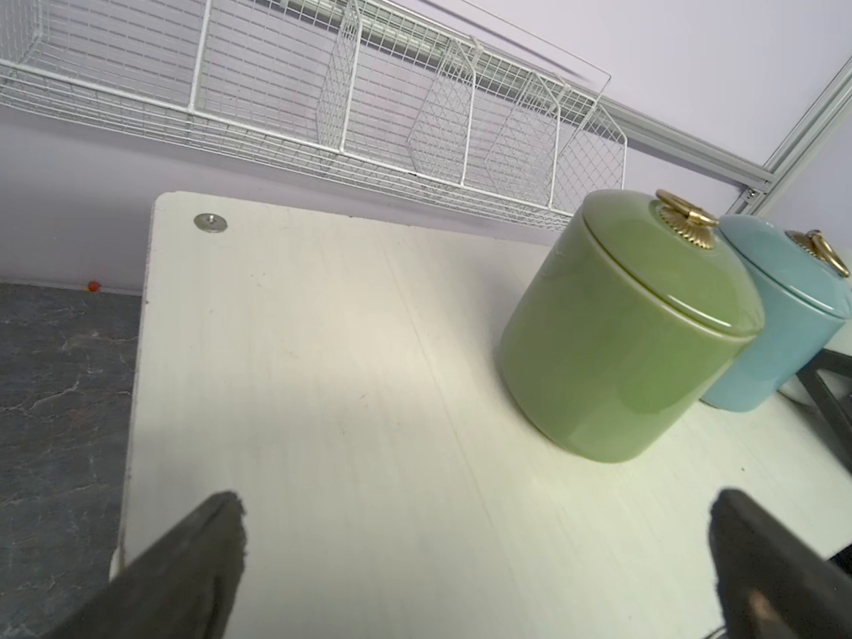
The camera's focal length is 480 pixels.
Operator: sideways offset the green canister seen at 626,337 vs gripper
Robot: 5.4 cm right, roughly.
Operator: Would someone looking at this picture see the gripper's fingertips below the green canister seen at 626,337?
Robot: Yes.
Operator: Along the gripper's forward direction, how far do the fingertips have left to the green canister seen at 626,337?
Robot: The green canister seen at 626,337 is 6.8 cm ahead.
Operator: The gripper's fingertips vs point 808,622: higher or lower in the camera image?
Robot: In the camera image, the gripper's fingertips appear higher than point 808,622.
